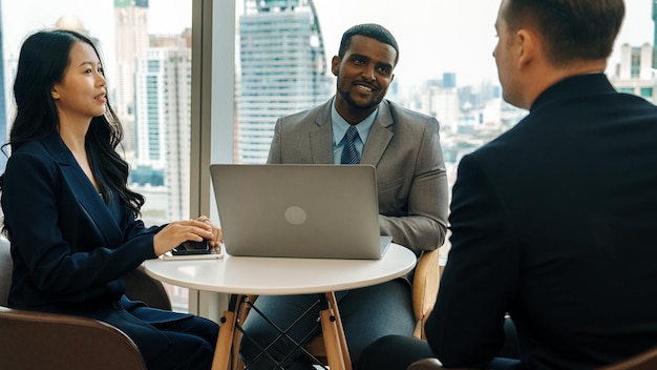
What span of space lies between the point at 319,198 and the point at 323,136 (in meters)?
0.85

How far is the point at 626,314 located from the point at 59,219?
1.54 metres

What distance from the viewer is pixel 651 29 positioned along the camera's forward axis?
8.67 feet

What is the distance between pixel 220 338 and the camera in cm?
199

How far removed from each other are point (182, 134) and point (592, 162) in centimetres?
236

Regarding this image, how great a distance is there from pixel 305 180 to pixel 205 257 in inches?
17.3

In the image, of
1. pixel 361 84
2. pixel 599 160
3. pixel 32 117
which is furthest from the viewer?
pixel 361 84

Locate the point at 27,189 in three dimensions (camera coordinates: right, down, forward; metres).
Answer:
(-0.84, 0.01, 1.93)

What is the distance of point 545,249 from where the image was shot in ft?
4.15

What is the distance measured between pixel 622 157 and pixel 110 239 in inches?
60.0

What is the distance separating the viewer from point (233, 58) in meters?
3.19

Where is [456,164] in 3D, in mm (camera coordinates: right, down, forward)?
(555, -89, 2980)

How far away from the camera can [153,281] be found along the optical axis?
2398 millimetres

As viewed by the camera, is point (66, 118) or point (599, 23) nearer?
point (599, 23)

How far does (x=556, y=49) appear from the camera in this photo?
4.53 feet

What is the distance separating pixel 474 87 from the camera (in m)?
2.88

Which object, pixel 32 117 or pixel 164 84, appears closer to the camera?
pixel 32 117

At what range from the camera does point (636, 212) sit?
1254mm

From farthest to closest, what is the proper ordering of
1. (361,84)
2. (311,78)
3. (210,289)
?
(311,78)
(361,84)
(210,289)

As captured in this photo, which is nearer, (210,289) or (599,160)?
(599,160)

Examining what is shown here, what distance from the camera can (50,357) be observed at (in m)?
1.85

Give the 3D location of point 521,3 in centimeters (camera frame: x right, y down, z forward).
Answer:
(40, -37, 141)

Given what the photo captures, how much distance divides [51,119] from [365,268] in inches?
42.0
